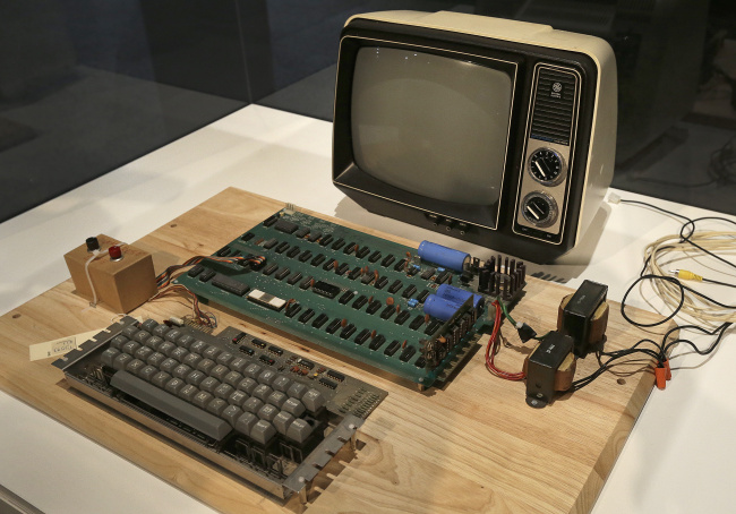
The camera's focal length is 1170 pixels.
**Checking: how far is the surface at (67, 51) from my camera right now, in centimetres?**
It's 194.3 centimetres away.

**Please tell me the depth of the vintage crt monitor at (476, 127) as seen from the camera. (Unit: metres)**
I'd say 1.594 metres.

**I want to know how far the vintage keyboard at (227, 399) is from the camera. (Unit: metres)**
Somewhere near 1.390 metres.

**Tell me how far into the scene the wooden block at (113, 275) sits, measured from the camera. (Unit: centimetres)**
Around 154.4 centimetres.

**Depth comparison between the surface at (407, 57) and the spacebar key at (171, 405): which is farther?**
Looks like the surface at (407, 57).

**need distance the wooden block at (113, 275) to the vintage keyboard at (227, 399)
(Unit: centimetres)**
Roughly 26.9 centimetres in a straight line.

